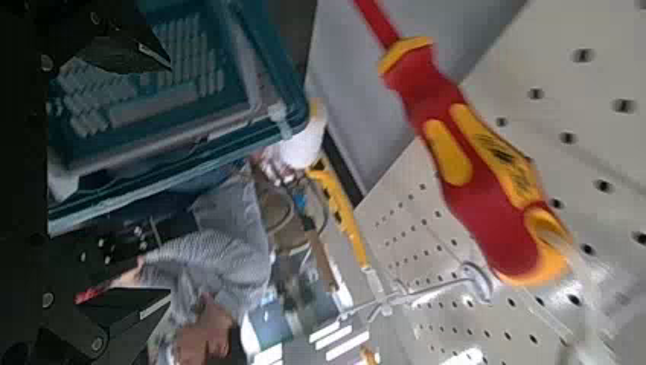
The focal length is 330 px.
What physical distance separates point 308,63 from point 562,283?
1.575 feet

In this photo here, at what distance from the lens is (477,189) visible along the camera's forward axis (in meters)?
0.108

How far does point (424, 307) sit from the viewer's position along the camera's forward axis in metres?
0.403

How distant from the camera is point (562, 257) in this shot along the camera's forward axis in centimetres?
9.9

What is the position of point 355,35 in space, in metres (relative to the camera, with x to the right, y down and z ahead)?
(0.036, -0.177, 0.386)

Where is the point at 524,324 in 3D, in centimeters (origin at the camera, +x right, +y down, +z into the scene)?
(15.3, 10.6, 25.1)

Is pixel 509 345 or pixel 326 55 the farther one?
pixel 326 55

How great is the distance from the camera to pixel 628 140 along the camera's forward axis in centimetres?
14.7

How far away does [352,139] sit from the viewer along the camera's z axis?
500 millimetres

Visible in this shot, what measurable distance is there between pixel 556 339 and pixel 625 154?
0.476 feet

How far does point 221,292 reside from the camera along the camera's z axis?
43.86 inches

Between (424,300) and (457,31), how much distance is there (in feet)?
0.969

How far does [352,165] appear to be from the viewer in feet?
1.746

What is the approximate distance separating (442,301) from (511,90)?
24.5 cm

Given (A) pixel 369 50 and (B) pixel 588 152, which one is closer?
(B) pixel 588 152

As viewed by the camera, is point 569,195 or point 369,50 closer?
point 569,195

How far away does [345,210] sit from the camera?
0.288 meters

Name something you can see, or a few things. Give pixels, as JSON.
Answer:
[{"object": "person", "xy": [229, 266]}]
